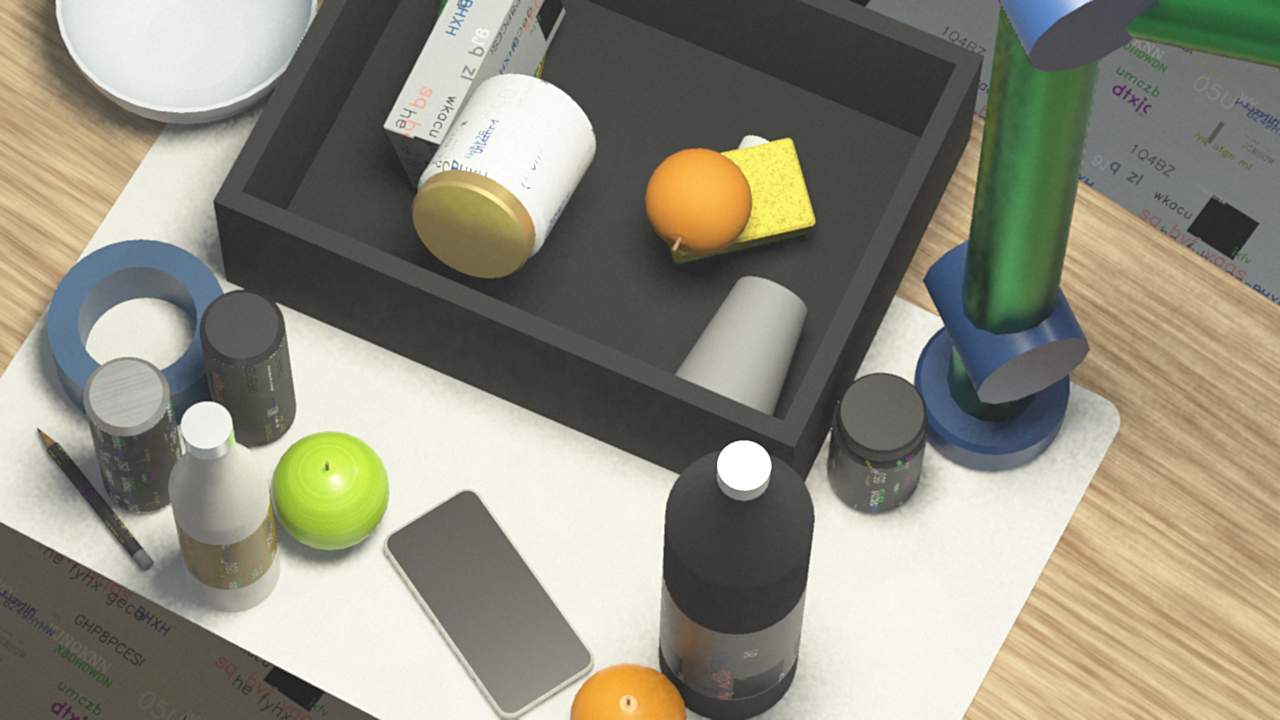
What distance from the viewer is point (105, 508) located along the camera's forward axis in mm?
2934

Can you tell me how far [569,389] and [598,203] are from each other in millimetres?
171

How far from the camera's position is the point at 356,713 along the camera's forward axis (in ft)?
12.198

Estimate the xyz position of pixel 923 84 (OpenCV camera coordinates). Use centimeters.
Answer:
(18.4, -17.9, 298.9)

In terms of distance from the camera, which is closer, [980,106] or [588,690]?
[588,690]

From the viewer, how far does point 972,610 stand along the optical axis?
9.588ft

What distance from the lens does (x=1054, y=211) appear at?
266.1 cm

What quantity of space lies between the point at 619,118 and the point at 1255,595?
0.525 meters

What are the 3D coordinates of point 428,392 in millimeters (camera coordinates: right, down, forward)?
(-137, 21, 2979)

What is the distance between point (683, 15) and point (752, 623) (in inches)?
19.68

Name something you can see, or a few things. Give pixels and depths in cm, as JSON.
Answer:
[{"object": "jar", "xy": [877, 442], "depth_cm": 286.2}]

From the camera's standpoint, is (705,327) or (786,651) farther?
(705,327)

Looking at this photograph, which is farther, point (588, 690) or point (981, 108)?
point (981, 108)

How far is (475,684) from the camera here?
289.8 cm

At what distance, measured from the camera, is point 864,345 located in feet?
9.725

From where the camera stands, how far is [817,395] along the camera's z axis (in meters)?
2.851

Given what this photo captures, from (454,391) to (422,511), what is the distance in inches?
3.38

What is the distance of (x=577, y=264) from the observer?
3014 millimetres
